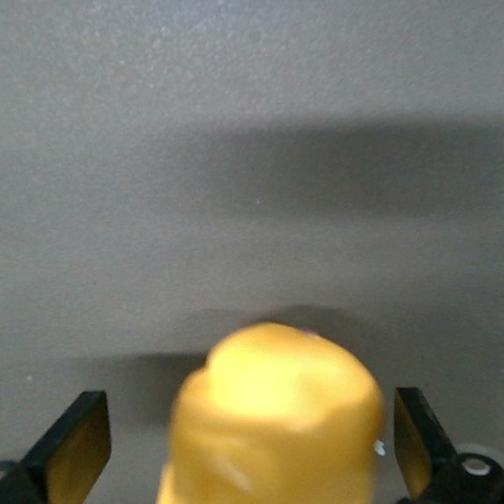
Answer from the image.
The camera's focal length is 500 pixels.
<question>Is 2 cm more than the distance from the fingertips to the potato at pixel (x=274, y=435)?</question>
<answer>No</answer>
